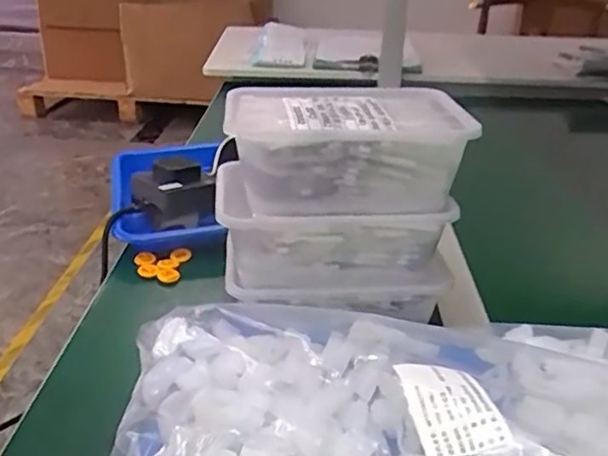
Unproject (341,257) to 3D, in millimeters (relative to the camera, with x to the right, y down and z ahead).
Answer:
(26, 21, 445)

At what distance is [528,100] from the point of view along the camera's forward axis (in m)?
1.17

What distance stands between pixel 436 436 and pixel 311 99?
257mm

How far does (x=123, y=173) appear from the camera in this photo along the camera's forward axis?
71.4 cm

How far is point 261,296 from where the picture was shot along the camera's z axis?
45.0 cm

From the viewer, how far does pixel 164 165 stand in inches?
26.96

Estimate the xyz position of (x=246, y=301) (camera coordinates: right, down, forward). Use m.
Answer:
(-0.041, 0.053, 0.453)

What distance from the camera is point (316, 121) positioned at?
0.42 meters

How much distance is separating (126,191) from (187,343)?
0.29 meters

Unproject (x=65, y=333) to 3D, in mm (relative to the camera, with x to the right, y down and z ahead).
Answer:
(-600, 264, 1586)

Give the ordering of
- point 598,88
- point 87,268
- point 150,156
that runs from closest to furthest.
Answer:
point 150,156 < point 598,88 < point 87,268

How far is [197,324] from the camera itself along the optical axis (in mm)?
437

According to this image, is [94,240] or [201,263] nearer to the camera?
[201,263]

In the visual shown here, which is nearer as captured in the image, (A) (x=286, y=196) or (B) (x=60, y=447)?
(A) (x=286, y=196)

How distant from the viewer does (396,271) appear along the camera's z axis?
0.46m

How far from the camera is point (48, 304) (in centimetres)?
170.5

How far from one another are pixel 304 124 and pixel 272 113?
35 millimetres

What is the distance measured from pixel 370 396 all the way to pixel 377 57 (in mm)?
770

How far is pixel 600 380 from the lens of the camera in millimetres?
379

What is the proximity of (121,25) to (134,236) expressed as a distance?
86.98 inches

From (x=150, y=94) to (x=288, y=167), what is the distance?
2.30 meters

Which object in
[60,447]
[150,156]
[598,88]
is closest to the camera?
[60,447]

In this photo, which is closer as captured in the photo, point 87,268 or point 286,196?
point 286,196
